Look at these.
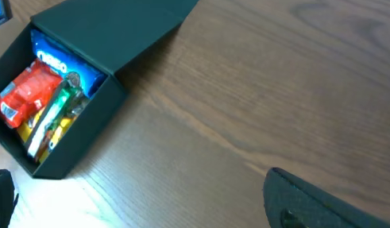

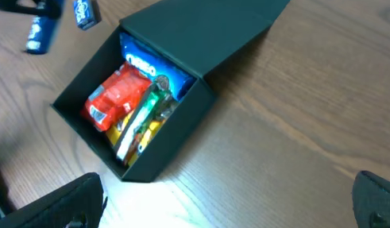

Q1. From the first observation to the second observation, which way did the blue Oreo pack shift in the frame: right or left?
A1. right

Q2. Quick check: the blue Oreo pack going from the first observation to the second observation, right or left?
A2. right

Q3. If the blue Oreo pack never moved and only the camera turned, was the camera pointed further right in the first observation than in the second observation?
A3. yes

